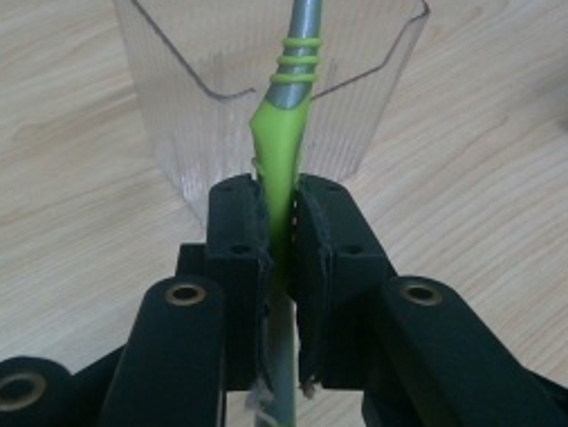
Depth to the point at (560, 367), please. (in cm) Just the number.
24.1
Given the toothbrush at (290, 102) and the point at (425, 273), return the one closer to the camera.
toothbrush at (290, 102)
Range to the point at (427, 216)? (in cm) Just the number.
28.2
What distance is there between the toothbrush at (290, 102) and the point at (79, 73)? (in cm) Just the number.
27.1
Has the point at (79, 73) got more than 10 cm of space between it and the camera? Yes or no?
yes
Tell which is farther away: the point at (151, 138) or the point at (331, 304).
point at (151, 138)
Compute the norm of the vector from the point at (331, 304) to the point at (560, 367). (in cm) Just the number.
20.7
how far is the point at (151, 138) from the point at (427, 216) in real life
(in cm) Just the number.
16.0
